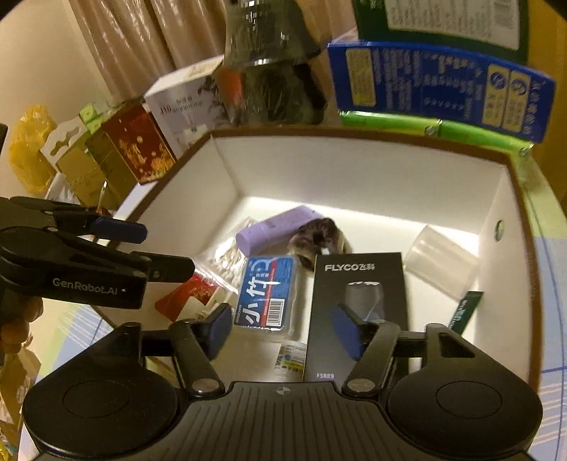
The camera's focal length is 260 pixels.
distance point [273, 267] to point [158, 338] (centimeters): 18.1
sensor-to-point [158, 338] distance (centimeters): 8.1
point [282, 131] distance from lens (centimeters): 26.2
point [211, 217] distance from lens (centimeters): 34.2
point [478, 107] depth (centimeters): 20.5
